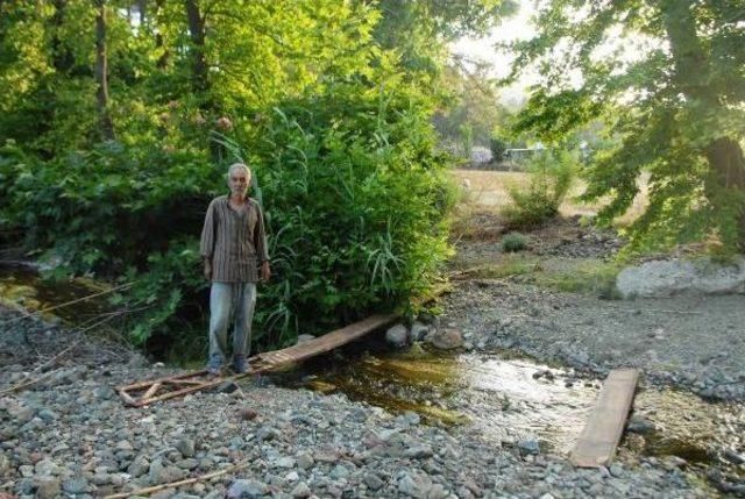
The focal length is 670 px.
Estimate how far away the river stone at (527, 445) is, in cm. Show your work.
Edges: (517, 445), (539, 445)
Real size ≈ 18.1 cm
Size in the image = 539 - 517 = 22 px
Distance from the camera = focal length · real size / size in the image = 670 · 18.1 / 22 = 551.2 cm
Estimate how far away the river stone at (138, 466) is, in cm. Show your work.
Edges: (146, 458), (131, 475)
Real size ≈ 15.0 cm
Size in the image = √((146 - 131)² + (475 - 458)²) = 23 px
Distance from the camera = focal length · real size / size in the image = 670 · 15.0 / 23 = 437.0 cm
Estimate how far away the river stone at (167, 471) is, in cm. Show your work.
Edges: (149, 466), (184, 477)
Real size ≈ 23.4 cm
Size in the image = √((184 - 149)² + (477 - 466)²) = 37 px
Distance from the camera = focal length · real size / size in the image = 670 · 23.4 / 37 = 423.7 cm
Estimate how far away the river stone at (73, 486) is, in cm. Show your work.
Edges: (62, 487), (88, 484)
Real size ≈ 15.8 cm
Size in the image = √((88 - 62)² + (487 - 484)²) = 26 px
Distance from the camera = focal length · real size / size in the image = 670 · 15.8 / 26 = 407.2 cm
